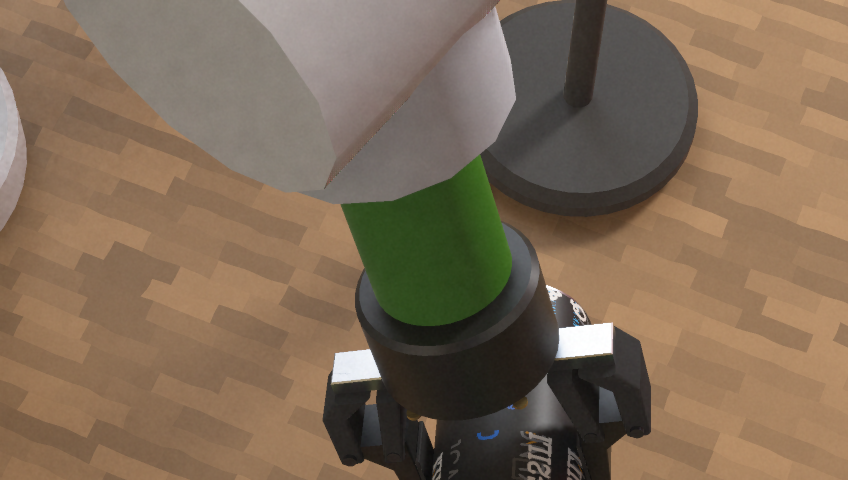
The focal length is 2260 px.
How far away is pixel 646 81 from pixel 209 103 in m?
0.46

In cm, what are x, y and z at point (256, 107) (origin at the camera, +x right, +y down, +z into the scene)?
(-4.3, -3.4, 57.5)

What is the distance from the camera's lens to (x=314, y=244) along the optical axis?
100.7cm

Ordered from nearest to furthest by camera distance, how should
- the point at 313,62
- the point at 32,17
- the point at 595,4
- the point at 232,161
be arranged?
the point at 313,62 < the point at 232,161 < the point at 595,4 < the point at 32,17

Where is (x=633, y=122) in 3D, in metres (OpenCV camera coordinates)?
(0.094, -0.053, 1.018)

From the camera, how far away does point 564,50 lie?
103.5 cm

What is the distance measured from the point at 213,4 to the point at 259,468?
17.30 inches

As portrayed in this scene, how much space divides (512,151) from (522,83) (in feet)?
0.12

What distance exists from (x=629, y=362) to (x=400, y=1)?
7.87 inches

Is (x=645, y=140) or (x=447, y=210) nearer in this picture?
(x=447, y=210)

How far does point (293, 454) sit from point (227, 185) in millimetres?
135

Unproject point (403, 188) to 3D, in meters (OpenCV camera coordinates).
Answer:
(-0.006, -0.014, 0.618)

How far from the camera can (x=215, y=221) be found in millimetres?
1011

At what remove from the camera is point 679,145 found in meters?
1.01

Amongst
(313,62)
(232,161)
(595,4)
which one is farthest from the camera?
(595,4)

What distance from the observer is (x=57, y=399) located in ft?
3.18

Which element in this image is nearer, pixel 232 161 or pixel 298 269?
pixel 232 161

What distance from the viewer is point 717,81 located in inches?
41.33

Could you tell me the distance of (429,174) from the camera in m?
0.62

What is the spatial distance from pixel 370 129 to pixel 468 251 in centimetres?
9.4

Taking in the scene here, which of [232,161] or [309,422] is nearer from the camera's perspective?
[232,161]

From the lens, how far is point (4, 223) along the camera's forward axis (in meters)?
1.00

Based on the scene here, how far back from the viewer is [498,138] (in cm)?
101.3
